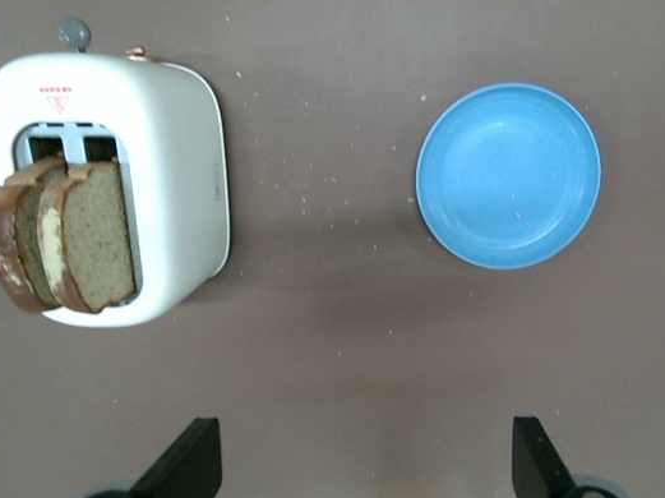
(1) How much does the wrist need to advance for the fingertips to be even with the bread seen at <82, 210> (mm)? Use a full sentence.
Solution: Along where the gripper points, the separation between its tips and the bread seen at <82, 210> is 190 mm.
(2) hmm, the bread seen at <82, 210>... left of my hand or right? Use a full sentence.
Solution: In this image, the bread seen at <82, 210> sits on the gripper's left.
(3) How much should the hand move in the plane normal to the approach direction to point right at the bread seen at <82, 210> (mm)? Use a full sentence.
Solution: The gripper should go 215 mm to the left and 68 mm up.
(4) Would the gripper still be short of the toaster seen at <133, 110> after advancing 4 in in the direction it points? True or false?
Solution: True.
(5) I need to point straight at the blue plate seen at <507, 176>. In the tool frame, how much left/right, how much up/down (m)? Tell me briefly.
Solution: Move 0.128 m to the right and 0.099 m up.
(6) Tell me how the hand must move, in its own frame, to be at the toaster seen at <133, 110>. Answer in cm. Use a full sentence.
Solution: You'd move 19.3 cm to the left, 14.2 cm up and 22.2 cm forward.
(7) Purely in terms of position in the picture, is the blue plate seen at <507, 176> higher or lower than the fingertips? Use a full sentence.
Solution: In the picture, the blue plate seen at <507, 176> appears higher than the fingertips.
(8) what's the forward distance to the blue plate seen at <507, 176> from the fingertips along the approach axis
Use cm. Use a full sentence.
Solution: The approach-axis offset between the TCP and the blue plate seen at <507, 176> is 39.2 cm.
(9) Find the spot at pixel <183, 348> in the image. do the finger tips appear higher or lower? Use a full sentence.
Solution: The finger tips are lower in the image.
